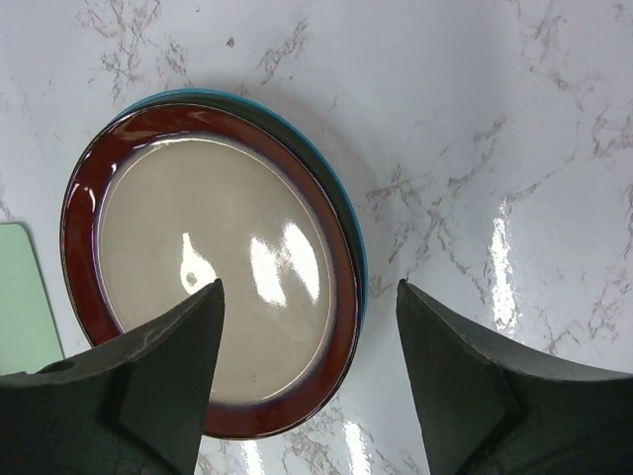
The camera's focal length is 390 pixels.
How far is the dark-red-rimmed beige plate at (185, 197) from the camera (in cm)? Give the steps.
Actual size: about 19.4 cm
Edges: (80, 159), (346, 370)
Apparent size = sqrt((346 - 80)^2 + (370 - 159)^2) = 340 px
Depth = focal length * actual size / apparent size = 390 * 19.4 / 340 = 22.3 cm
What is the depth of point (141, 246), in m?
0.255
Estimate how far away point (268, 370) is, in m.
0.237
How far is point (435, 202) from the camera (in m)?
0.198
